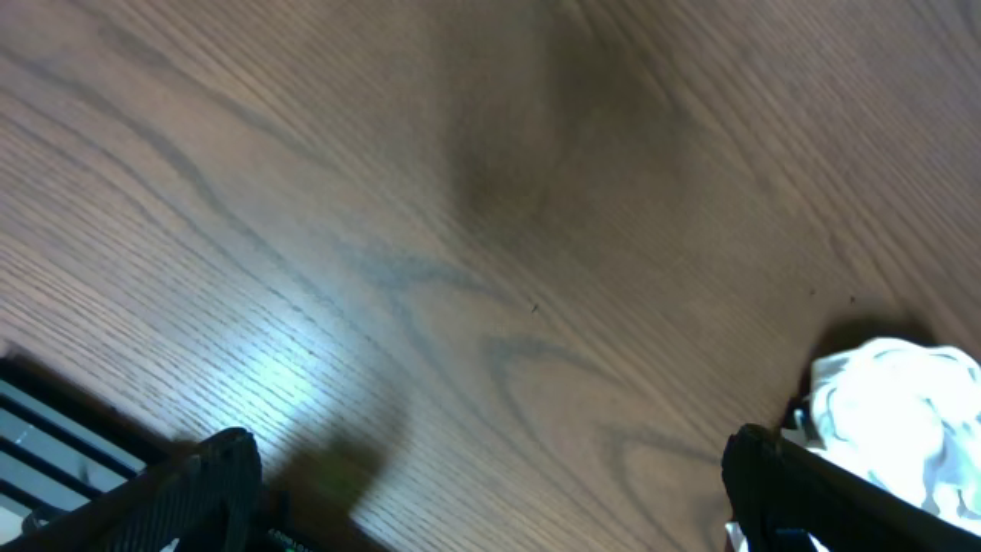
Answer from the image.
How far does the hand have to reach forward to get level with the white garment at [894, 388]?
Counting only the direction the gripper points, the white garment at [894, 388] is ahead of the jaw tips by 222 mm.

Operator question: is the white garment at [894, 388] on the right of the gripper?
Yep

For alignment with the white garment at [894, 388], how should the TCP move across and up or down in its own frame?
To line the gripper up with the white garment at [894, 388] in its own frame, it should move 297 mm right and 163 mm down.

